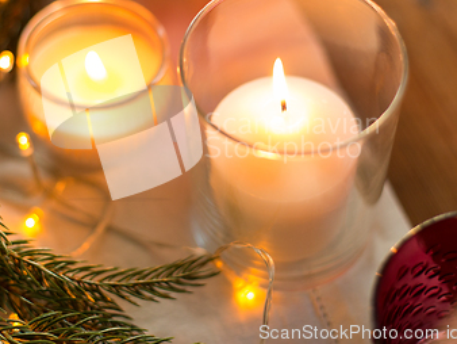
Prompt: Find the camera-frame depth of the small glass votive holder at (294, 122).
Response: 0.381 metres.

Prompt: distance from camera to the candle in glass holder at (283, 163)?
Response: 0.335 metres.

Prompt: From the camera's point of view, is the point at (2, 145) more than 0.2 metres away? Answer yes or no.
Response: Yes.

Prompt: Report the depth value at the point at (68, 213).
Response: 0.401 metres.

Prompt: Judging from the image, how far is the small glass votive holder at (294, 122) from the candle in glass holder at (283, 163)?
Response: 0.049 metres.

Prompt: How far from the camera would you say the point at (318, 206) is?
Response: 0.355 metres.

